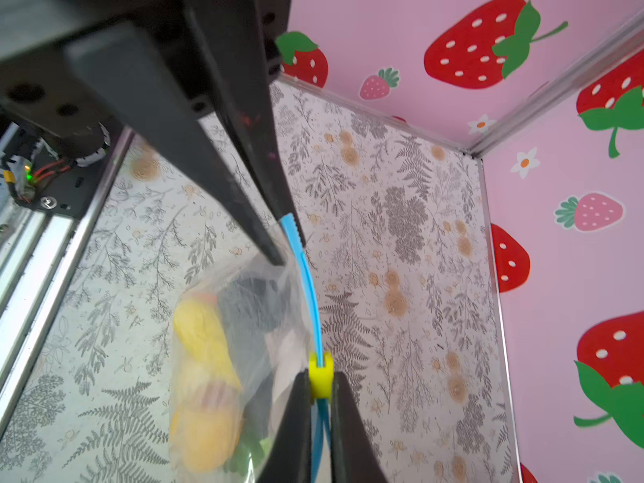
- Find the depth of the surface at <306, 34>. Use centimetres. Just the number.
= 51.7
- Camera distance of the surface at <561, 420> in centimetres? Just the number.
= 45.8
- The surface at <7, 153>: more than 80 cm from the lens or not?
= no
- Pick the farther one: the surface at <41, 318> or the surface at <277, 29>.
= surface at <41, 318>
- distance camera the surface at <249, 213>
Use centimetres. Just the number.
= 9.6
